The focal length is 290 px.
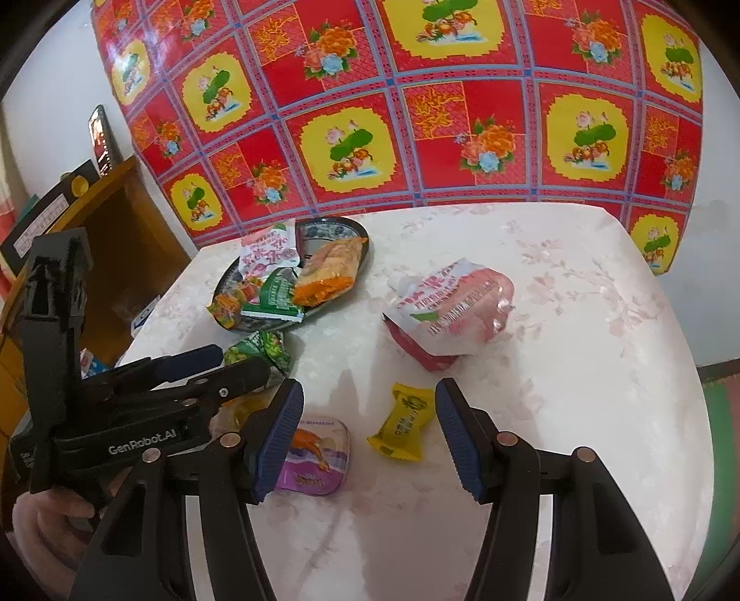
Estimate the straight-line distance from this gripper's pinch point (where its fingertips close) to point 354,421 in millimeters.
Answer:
48

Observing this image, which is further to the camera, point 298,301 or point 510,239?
point 510,239

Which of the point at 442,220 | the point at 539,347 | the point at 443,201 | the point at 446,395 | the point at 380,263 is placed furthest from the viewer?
the point at 443,201

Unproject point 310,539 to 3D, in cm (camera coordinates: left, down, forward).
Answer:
(3.3, 12.6, 11.6)

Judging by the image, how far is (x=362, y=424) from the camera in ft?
0.527

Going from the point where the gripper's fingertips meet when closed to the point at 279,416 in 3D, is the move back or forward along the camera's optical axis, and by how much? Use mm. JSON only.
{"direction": "back", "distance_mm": 41}

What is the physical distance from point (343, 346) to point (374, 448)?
0.083 metres

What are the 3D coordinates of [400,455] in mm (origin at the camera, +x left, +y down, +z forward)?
(-16, 75, 133)

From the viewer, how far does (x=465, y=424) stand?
3.21 inches

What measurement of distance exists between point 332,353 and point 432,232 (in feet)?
0.517

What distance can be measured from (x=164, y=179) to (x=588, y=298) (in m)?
0.608

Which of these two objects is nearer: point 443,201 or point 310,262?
point 310,262

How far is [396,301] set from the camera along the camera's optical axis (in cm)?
18.2

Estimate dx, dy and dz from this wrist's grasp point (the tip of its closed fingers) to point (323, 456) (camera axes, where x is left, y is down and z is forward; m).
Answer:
(0.026, 0.043, 0.008)

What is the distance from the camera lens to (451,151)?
0.277 m

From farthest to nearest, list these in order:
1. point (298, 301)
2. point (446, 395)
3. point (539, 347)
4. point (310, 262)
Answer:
1. point (310, 262)
2. point (298, 301)
3. point (539, 347)
4. point (446, 395)

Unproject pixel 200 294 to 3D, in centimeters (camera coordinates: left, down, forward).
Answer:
(22.1, -2.0, 32.5)

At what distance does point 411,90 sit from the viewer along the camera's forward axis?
0.233m

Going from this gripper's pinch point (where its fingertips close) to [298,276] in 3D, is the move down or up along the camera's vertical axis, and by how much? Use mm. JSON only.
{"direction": "up", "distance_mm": 62}

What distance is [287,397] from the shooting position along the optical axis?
0.100 meters

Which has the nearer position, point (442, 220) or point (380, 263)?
point (380, 263)

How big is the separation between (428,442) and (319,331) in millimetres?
122

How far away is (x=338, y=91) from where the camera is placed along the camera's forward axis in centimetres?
24.7

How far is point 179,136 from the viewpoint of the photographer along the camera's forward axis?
305mm

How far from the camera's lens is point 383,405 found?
0.544 ft

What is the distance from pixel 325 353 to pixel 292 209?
0.872 feet

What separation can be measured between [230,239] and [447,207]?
36.7cm
